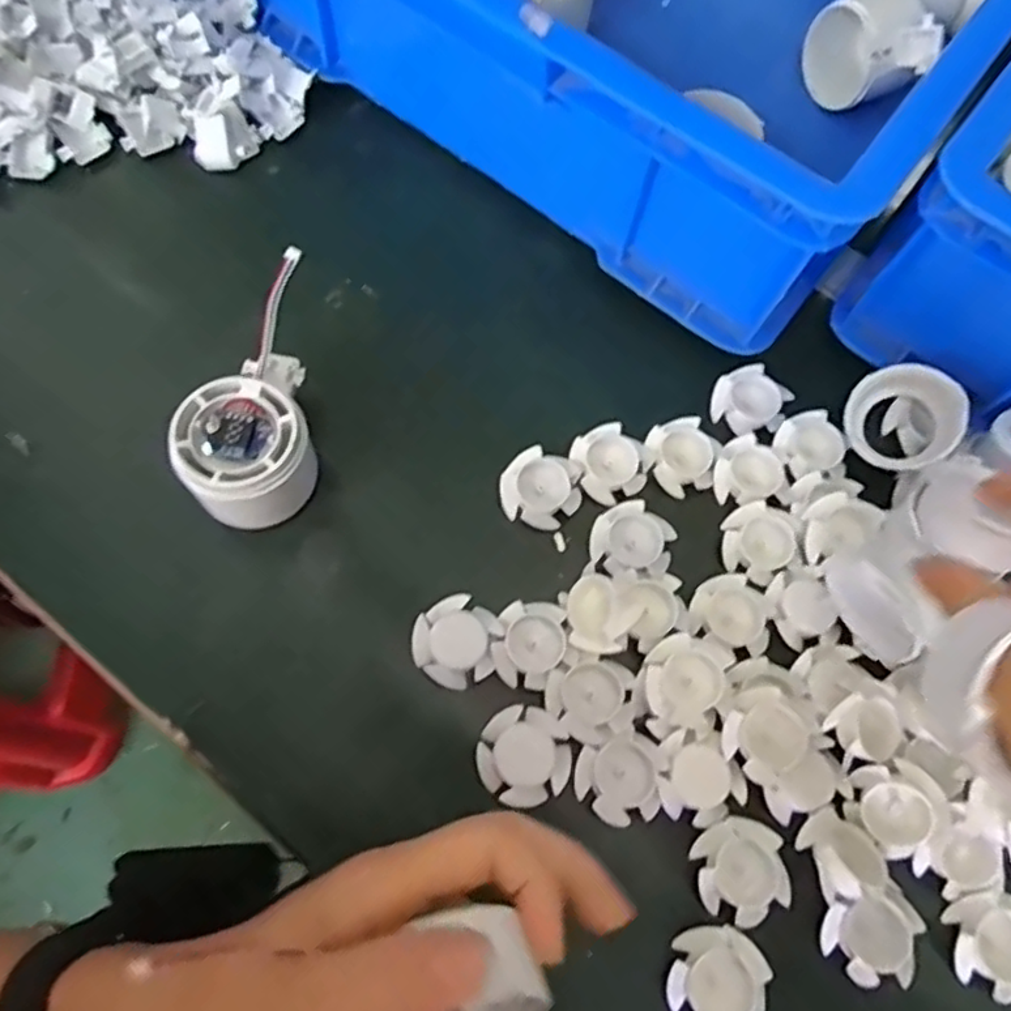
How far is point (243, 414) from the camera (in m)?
0.322
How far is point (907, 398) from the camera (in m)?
0.373
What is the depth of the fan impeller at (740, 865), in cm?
32.0
